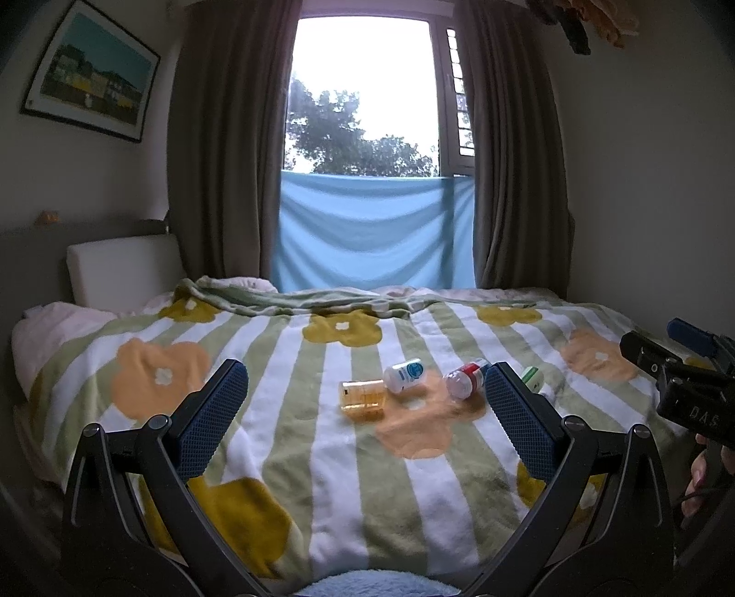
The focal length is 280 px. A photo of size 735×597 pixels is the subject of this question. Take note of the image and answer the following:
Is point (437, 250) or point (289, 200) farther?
point (437, 250)

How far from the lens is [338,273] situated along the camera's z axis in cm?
144.5

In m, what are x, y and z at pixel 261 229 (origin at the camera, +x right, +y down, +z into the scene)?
(-0.501, -0.246, 1.242)

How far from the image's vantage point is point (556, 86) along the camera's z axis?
107.8cm

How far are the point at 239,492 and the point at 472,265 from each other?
57.45 inches

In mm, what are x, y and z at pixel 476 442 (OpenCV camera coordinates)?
(175, 262, 385)

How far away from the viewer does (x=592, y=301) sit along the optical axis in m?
1.084

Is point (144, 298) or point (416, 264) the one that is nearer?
point (144, 298)

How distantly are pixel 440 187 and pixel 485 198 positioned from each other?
0.258 m

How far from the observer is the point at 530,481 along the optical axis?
285mm

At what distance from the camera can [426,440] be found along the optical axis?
16.19 inches

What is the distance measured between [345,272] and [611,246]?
1.349m

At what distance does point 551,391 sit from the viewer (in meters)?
0.482

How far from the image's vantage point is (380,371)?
64.2cm

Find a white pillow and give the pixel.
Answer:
[122, 269]

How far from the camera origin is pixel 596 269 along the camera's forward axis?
41.67 inches

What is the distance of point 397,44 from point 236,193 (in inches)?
51.26

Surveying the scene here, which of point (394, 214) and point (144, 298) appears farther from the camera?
point (394, 214)
